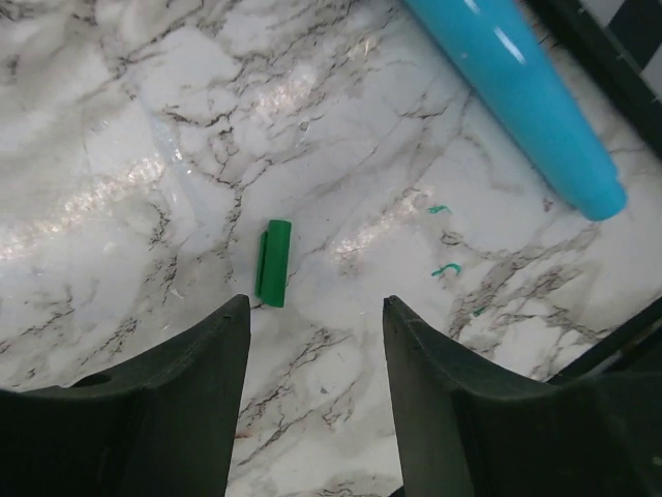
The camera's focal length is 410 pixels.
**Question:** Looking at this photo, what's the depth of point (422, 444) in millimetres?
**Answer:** 85 mm

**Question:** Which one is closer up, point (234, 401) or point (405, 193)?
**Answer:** Point (234, 401)

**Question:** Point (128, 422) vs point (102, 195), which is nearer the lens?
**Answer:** Point (128, 422)

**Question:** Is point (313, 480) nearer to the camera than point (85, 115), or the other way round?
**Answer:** Point (85, 115)

